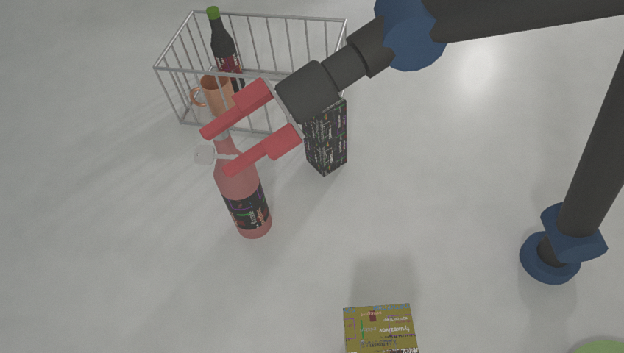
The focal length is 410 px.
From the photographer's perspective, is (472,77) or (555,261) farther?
(472,77)

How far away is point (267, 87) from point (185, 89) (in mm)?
734

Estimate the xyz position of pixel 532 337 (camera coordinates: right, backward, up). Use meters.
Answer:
(0.376, -0.696, -0.275)

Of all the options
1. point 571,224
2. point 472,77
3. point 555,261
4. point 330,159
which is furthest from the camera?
point 472,77

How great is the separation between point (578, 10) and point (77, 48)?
1390mm

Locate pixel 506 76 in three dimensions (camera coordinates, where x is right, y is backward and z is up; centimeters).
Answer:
(51.5, -108.0, 26.6)

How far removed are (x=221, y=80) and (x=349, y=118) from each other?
1.142 ft

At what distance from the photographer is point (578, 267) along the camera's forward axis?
28.64 inches

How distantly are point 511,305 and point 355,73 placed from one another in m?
0.53

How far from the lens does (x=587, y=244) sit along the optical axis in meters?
0.63

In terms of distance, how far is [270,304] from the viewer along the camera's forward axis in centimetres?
76.6

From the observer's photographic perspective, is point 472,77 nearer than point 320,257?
No

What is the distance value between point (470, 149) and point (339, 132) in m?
0.32

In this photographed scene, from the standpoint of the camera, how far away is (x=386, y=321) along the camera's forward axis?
0.56m

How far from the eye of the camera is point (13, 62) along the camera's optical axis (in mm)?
1288

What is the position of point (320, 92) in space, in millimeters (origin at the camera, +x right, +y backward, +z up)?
(10, -465, 96)

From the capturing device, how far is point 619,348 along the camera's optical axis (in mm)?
664

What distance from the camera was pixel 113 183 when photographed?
96.8 centimetres

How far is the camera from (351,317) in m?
0.57

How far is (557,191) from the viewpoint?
0.86 metres

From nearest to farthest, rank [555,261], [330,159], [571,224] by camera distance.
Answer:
[571,224] → [555,261] → [330,159]

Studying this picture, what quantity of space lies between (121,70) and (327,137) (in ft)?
2.47
